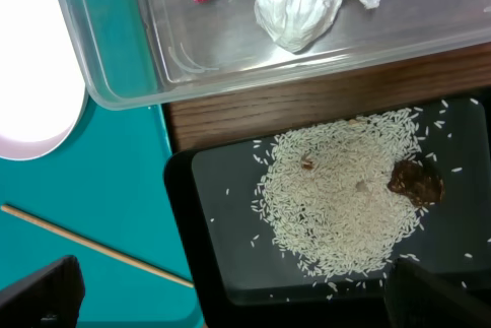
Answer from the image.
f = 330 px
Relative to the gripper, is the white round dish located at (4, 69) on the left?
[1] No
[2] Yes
2
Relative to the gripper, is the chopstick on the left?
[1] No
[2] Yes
2
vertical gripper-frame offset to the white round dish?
up 0.4 in
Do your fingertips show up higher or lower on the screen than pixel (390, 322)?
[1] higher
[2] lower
1
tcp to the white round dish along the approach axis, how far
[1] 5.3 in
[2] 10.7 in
2
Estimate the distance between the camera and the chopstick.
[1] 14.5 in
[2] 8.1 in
1
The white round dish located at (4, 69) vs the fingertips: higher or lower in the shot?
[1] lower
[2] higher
2
